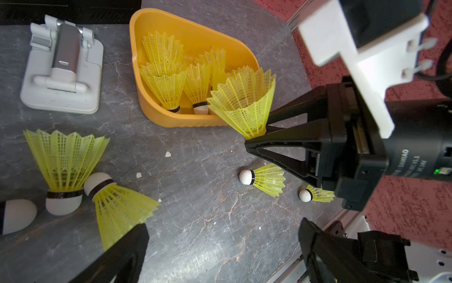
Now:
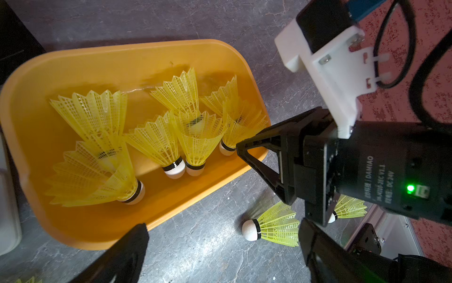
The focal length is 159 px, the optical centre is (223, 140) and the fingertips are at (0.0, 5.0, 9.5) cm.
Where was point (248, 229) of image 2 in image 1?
[244, 175]
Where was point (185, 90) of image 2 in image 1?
[216, 60]
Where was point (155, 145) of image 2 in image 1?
[191, 83]
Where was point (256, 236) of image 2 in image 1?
[250, 182]
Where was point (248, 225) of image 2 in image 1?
[245, 172]
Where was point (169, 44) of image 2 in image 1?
[213, 31]
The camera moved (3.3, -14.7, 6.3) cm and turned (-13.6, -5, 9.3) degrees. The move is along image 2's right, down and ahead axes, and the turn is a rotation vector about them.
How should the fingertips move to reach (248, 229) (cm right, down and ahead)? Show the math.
In image 1: (244, 175)
Lens distortion: small
Without the rotation = (244, 175) rotated by (13.6, 5, -9.3) degrees = (260, 132)
Disparity in y = 132 - 229 = -97 px
Pixels from centre = 132 - 140 = -8 px
Depth = (focal length * move down - pixels from centre * move ahead) / disparity = (159 * (-14.7) - (-8) * 6.3) / (-97) = (-2337.3 - (-50.4)) / (-97) = -2286.9 / (-97) = 23.6 cm
Right of the camera: about 3.6 cm
Down from the camera: about 12.4 cm
Offset = (right, down, depth) - fingertips = (3.6, 12.4, 23.6) - (0.0, 5.0, 9.5) = (3.6, 7.4, 14.1) cm
Between the fingers? no
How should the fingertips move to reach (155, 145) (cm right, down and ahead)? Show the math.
In image 1: (191, 83)
Lens distortion: small
Without the rotation = (191, 83) rotated by (13.6, 5, -9.3) degrees = (189, 43)
Disparity in y = 43 - 145 = -102 px
Pixels from centre = 43 - 140 = -97 px
Depth = (focal length * move down - pixels from centre * move ahead) / disparity = (159 * (-14.7) - (-97) * 6.3) / (-102) = (-2337.3 - (-611.1)) / (-102) = -1726.2 / (-102) = 16.9 cm
Right of the camera = (x - centre x) * depth / focal length = (155 - 223) * 16.9 / 159 = -7.2 cm
Down from the camera = (y - centre y) * depth / focal length = (145 - 140) * 16.9 / 159 = 0.5 cm
Offset = (right, down, depth) - fingertips = (-7.2, 0.5, 16.9) - (0.0, 5.0, 9.5) = (-7.2, -4.5, 7.4) cm
Between the fingers? no
